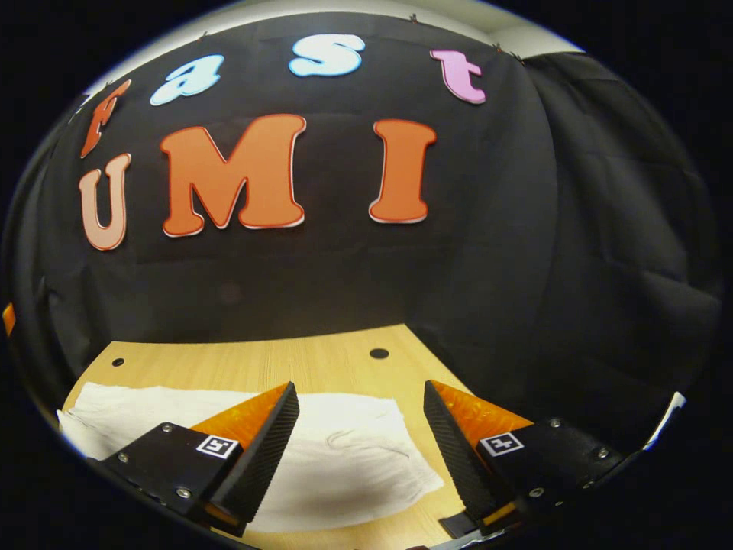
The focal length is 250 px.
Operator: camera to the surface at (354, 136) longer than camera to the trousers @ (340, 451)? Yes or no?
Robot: Yes
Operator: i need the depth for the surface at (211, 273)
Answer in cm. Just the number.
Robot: 55.7
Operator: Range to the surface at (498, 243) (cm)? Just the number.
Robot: 61.1
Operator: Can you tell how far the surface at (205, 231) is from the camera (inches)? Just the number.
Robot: 19.7
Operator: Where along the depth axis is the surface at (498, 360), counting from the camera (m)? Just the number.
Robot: 0.695
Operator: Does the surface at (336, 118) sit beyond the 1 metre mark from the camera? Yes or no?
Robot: No
